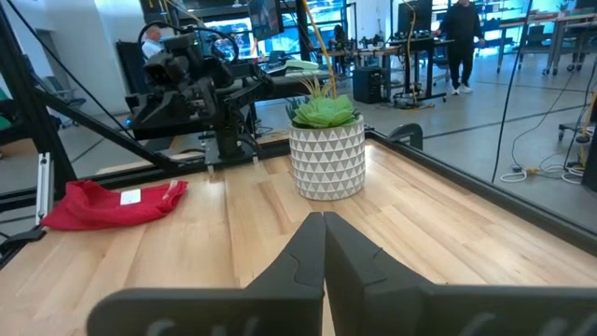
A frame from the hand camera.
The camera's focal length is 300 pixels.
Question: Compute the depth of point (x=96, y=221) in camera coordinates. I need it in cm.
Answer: Roughly 50.8 centimetres from the viewpoint.

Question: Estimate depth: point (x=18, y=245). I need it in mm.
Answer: I'd estimate 500 millimetres.

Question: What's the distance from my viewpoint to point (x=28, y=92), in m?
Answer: That's 0.580 metres.

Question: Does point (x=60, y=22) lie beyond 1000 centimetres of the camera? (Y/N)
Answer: N

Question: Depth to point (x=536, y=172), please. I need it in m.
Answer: About 2.237 metres from the camera.

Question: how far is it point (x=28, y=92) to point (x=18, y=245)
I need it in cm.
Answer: Approximately 29.1 centimetres.

